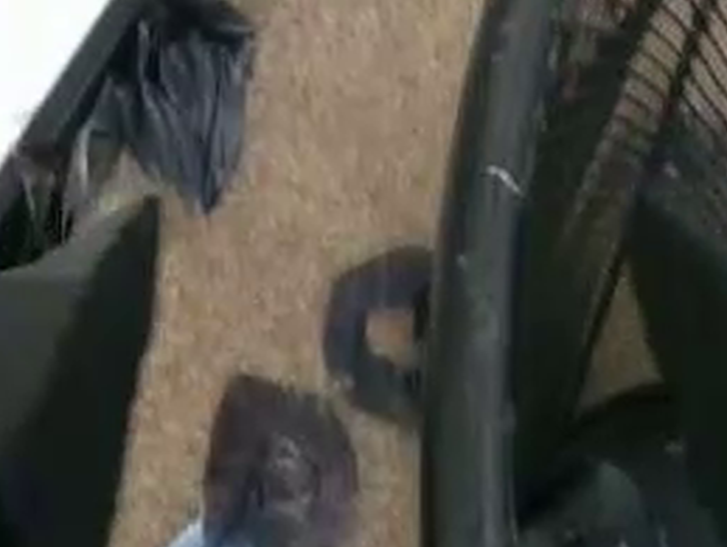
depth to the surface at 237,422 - 0.35 metres
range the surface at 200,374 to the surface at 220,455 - 0.03 metres
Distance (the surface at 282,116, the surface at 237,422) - 0.10 metres
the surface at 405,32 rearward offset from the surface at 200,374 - 0.06 metres
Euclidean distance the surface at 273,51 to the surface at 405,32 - 0.06 metres
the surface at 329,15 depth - 0.41 metres
